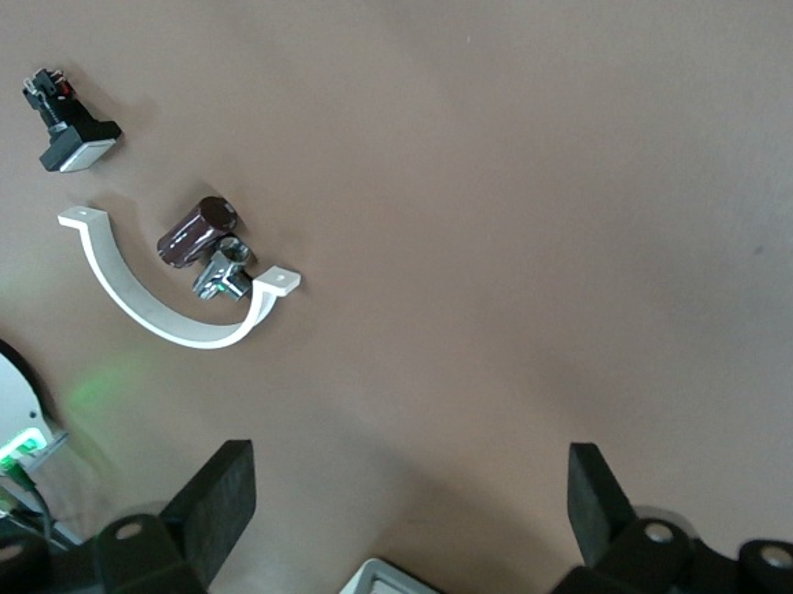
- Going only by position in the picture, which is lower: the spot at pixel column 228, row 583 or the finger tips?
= the spot at pixel column 228, row 583
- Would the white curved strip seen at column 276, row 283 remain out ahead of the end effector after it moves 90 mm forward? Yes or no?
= yes
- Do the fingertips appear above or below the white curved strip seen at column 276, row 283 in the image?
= below
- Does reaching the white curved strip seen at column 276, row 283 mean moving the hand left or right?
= left
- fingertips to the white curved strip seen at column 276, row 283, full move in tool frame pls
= left: 111 mm; up: 33 mm; forward: 223 mm
